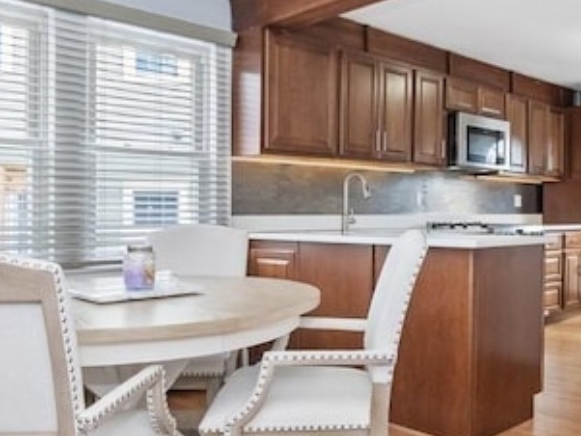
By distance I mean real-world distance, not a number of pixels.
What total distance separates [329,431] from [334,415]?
4cm

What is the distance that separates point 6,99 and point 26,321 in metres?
2.29

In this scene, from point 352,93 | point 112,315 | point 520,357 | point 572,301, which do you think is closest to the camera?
point 112,315

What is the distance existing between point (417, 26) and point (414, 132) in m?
0.78

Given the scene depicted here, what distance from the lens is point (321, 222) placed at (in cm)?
455

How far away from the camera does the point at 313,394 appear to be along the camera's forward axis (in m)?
1.86

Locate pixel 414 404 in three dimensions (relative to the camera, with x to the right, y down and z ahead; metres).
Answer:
(0.58, 0.86, 2.86)

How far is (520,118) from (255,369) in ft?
14.5

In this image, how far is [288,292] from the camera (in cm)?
208

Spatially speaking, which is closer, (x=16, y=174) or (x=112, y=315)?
(x=112, y=315)

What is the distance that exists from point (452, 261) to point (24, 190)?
2.09 m

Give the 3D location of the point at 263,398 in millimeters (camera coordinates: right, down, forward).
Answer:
(-65, 500, 1773)

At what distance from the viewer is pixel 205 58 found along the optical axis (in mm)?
3890

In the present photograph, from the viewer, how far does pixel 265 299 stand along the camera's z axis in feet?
6.27

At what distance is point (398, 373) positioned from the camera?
2.93 meters

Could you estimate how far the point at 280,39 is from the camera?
3838 millimetres

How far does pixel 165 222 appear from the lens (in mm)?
3754

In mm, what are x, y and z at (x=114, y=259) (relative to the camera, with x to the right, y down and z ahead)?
(-915, 221, 3546)

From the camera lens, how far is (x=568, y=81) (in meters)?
6.10

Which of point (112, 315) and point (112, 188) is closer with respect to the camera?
point (112, 315)

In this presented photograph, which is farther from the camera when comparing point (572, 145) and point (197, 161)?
point (572, 145)

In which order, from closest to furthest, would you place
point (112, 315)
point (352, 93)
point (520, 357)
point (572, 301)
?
1. point (112, 315)
2. point (520, 357)
3. point (352, 93)
4. point (572, 301)

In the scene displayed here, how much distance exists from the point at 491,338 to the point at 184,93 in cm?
227
